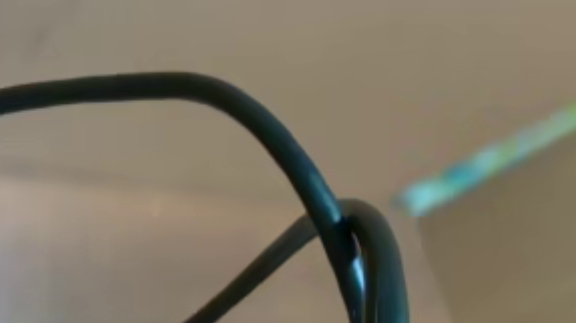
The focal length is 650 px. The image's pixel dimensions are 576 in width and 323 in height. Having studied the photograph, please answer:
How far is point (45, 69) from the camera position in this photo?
1.774 ft

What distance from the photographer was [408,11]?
23.26 inches

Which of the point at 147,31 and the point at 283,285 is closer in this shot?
the point at 147,31

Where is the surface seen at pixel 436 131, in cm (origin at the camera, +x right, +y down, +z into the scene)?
(20.0, -4.0, 86.1)

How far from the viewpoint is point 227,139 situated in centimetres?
72.1

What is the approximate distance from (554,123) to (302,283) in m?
0.46

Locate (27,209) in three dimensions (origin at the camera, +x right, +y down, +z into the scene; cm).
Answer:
(-24.0, 4.6, 65.2)

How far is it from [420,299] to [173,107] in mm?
573

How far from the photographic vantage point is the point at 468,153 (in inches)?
38.08

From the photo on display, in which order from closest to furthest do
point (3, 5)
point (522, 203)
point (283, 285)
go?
point (3, 5)
point (283, 285)
point (522, 203)

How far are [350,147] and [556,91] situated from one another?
0.29 m

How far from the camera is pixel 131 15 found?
510 millimetres

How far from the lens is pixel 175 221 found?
766 mm

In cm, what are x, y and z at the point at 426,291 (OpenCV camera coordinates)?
(22.8, 21.5, 104.6)

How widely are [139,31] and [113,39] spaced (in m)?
0.02

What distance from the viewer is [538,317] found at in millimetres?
954

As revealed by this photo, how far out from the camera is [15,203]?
64.8 cm

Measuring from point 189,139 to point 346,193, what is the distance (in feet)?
1.13

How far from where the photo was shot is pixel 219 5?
0.52 m

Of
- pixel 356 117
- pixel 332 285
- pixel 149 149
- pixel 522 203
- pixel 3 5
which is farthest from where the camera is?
pixel 522 203

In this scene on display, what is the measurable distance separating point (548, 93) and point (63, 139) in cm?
59.2

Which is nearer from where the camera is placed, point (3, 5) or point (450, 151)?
point (3, 5)

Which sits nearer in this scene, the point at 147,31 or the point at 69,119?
the point at 147,31
